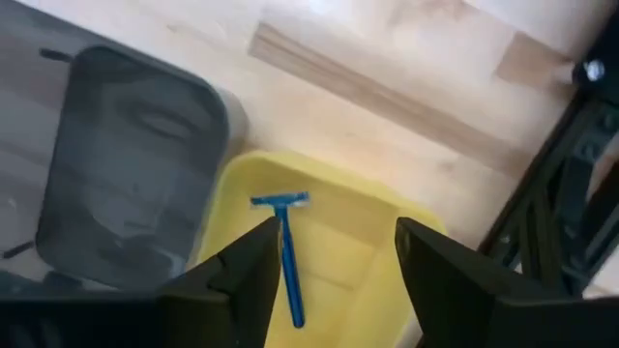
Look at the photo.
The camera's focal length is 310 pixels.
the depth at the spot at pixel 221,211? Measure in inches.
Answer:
9.3
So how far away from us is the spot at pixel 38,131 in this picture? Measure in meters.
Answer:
0.222
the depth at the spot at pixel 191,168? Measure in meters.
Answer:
0.228
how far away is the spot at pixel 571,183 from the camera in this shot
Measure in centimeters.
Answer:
19.8
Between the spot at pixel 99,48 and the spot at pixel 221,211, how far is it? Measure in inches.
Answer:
5.4
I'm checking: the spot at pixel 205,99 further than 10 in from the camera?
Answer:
No.
